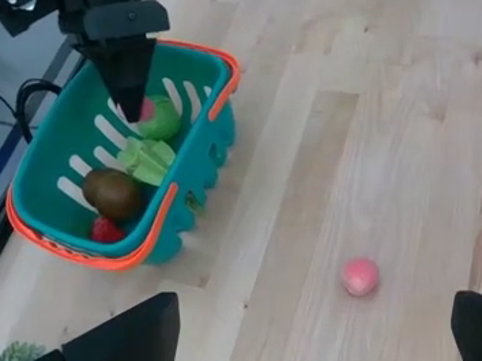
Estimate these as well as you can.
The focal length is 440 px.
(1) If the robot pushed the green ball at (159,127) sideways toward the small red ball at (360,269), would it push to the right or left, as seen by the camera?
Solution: right
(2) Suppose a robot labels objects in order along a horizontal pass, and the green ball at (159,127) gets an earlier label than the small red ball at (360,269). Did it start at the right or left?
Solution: left
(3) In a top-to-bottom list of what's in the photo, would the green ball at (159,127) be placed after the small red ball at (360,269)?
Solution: no
